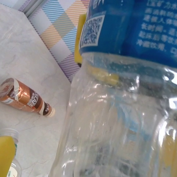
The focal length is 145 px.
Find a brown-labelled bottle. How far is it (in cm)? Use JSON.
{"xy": [25, 98], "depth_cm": 33.7}
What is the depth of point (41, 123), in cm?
40.6
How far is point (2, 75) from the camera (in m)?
0.39
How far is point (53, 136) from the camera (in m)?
0.42
